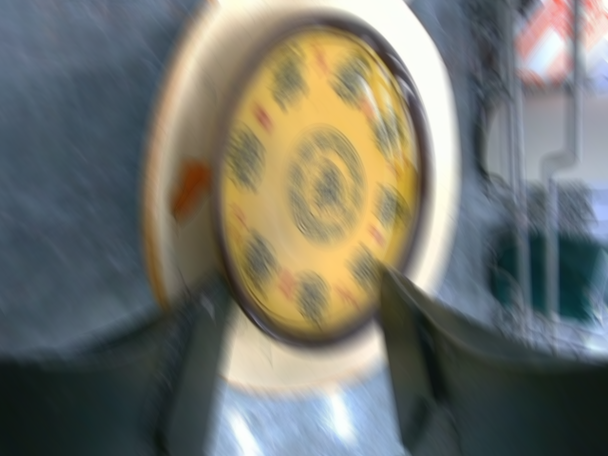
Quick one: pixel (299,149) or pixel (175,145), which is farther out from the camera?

pixel (299,149)

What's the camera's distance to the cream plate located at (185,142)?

12.8 cm

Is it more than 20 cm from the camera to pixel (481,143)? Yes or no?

yes

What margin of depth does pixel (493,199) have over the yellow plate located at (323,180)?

17.8 cm

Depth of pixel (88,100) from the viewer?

13.3 cm

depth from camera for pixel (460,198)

33.0 cm

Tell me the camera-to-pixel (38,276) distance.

13.0 cm

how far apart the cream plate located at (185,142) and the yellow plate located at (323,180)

7.2 cm

